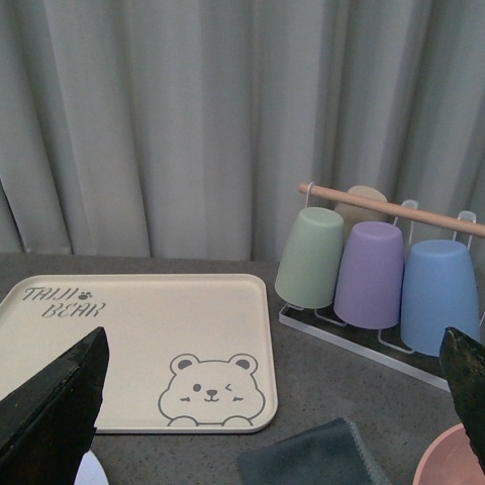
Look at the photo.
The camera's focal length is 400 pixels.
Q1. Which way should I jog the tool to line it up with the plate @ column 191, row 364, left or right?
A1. left

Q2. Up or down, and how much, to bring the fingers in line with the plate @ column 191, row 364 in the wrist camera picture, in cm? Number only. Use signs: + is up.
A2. -29.1

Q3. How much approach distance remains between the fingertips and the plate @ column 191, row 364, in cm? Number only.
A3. 26.9

